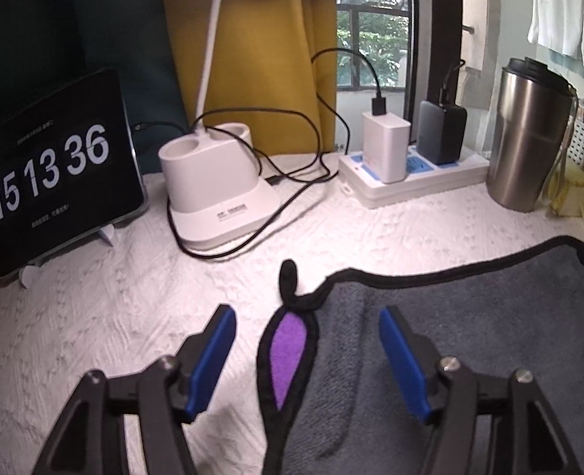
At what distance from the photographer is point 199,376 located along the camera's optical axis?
7.4cm

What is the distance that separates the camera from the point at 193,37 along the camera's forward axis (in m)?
0.19

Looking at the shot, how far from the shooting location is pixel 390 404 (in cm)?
11.3

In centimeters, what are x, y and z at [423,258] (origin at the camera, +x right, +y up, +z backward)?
(10.6, -1.7, -19.9)

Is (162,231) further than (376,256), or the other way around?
(162,231)

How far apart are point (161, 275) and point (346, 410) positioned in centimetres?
17.2

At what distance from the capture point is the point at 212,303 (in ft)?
0.60

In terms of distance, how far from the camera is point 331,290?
0.15 metres

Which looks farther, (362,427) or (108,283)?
(108,283)

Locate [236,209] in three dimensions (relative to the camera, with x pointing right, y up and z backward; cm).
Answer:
(-5.2, 2.7, -24.9)

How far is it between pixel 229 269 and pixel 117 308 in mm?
101

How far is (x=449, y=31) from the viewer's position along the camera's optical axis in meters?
0.28

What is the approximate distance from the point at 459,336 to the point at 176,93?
1.143 feet

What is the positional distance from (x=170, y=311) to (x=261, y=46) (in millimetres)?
235

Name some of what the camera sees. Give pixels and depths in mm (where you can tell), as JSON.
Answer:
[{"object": "clock tablet", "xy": [56, 186]}, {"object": "grey towel", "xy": [475, 332], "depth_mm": 135}, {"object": "purple underside", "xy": [286, 354], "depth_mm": 148}]

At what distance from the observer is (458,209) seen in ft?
0.79

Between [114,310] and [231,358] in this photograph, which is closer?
[231,358]

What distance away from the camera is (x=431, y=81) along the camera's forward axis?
34.0cm
